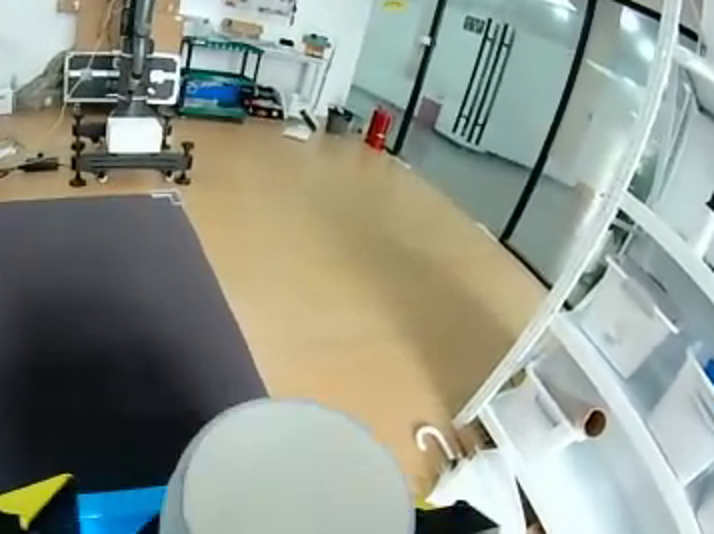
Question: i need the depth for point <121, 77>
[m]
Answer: 1.87

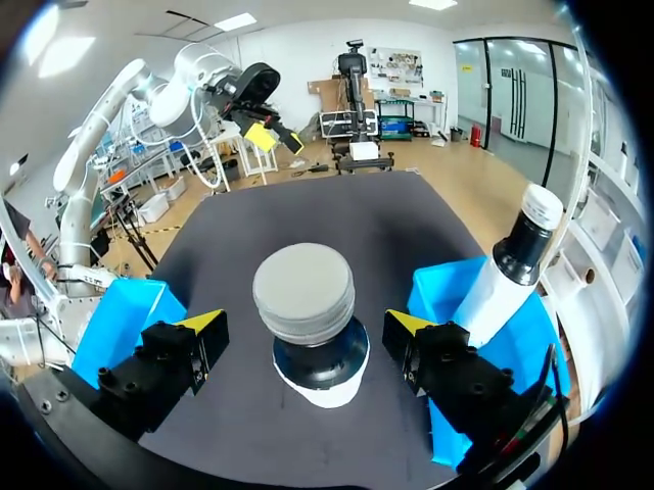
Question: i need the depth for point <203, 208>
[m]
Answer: 0.57

